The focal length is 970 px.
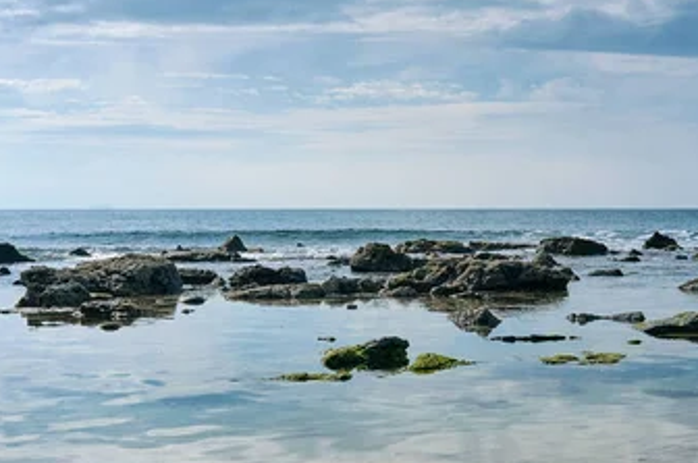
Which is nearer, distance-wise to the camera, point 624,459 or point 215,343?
point 624,459

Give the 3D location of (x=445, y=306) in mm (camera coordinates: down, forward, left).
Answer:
(1965, 25324, -2535)

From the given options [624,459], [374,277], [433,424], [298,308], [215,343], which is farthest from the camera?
[374,277]

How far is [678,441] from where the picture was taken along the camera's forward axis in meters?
10.1

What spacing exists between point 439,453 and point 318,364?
5.91 m

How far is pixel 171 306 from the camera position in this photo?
26010 mm

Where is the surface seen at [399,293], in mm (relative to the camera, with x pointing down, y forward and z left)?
(1835, 28413, -1500)

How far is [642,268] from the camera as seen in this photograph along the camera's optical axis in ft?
132

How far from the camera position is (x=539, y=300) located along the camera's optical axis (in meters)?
26.4

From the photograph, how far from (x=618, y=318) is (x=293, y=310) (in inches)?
314

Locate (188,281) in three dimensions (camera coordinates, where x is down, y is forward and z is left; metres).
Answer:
(1.76, 34.29, 5.61)

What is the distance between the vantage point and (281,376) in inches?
566

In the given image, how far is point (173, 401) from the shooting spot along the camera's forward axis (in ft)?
41.9

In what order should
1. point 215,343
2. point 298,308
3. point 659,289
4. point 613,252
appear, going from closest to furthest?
point 215,343 → point 298,308 → point 659,289 → point 613,252

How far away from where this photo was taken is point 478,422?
11.1 metres

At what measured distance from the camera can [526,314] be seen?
74.4ft

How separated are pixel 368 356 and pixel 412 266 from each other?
25091 mm

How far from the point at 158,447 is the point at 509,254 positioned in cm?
4197

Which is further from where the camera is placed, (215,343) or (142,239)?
(142,239)

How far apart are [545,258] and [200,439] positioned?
3104 centimetres

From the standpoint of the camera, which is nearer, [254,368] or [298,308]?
[254,368]

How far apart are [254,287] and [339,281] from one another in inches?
104

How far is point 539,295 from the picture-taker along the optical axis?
91.0 ft
